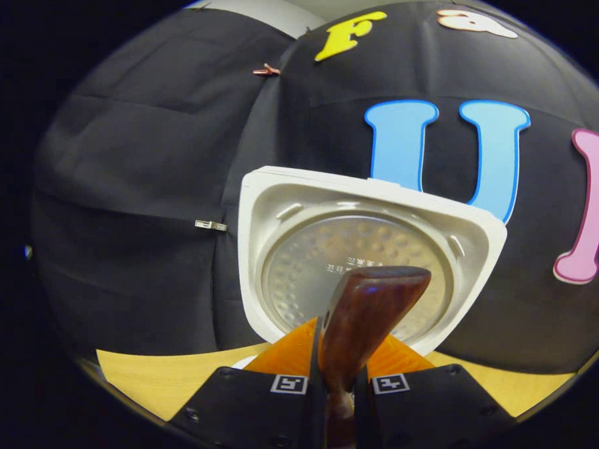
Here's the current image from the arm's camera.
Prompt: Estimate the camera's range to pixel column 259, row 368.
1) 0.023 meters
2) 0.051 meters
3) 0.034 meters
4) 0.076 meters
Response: 4)

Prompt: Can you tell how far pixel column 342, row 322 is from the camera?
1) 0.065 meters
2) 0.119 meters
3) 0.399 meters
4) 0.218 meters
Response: 1)

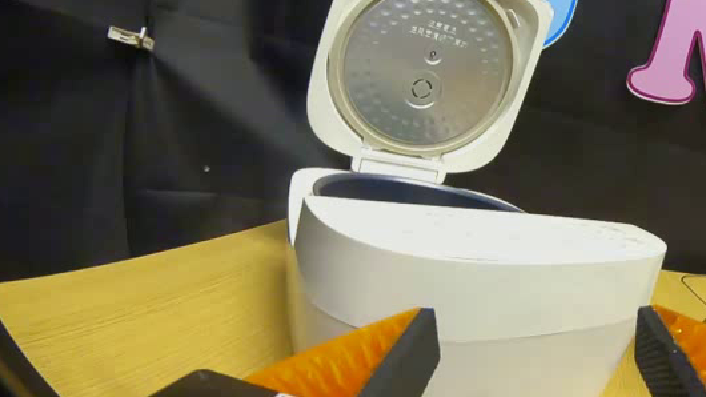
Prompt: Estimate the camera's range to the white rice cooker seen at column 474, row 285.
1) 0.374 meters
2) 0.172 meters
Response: 2)

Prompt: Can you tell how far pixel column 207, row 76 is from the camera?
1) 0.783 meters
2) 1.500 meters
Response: 1)

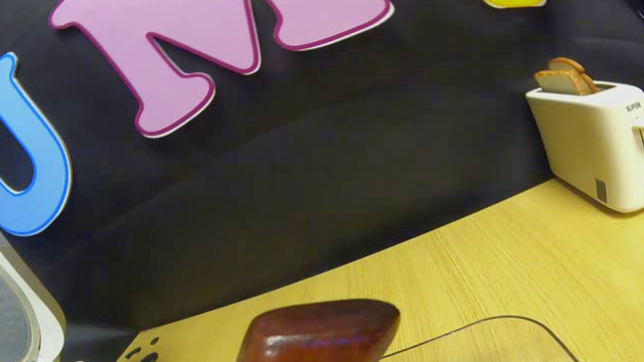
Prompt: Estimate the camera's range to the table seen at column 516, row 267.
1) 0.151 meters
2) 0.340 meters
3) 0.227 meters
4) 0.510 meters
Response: 2)

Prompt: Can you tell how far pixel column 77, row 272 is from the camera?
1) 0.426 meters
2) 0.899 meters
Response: 1)

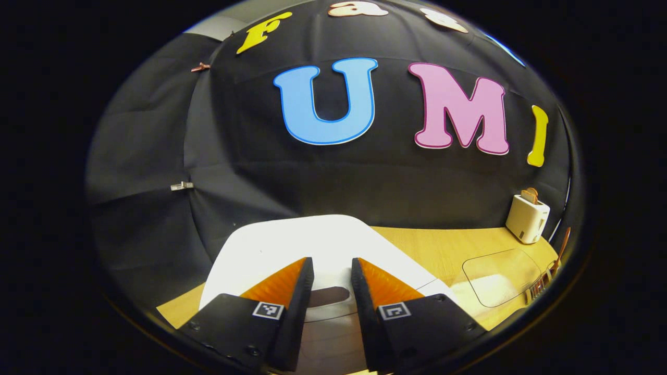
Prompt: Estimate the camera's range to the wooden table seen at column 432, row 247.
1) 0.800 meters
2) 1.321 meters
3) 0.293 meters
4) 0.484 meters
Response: 4)

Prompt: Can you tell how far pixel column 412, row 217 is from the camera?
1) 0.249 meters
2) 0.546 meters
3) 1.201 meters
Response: 2)

